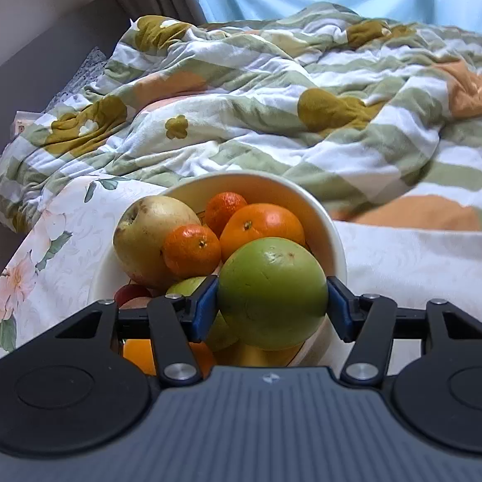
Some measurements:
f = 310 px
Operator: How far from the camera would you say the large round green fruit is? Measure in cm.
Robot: About 11.3 cm
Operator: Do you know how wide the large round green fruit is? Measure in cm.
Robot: About 4.5 cm
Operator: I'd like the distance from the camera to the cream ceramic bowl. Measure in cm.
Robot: About 19.8 cm
